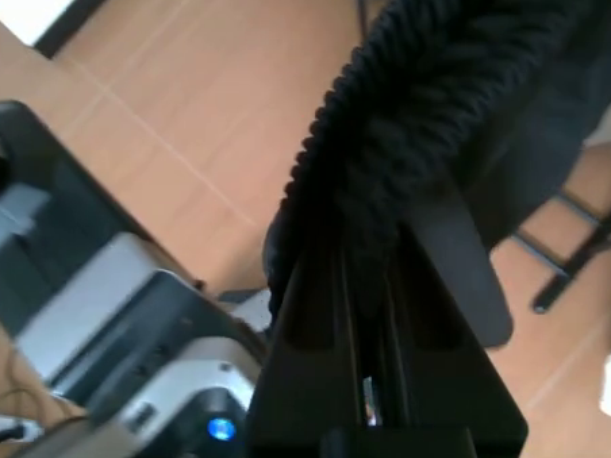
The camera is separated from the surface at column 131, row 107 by 1.5 m.
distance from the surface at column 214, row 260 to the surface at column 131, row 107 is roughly 0.6 m
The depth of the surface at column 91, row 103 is 1.6 m.
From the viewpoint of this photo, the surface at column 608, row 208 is 1.2 m away.
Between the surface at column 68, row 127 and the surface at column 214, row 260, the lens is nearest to the surface at column 214, row 260.
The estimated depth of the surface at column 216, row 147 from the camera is 1.4 m.
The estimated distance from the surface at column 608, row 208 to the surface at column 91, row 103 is 1.7 m.
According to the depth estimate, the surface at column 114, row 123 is 1.5 m from the camera.
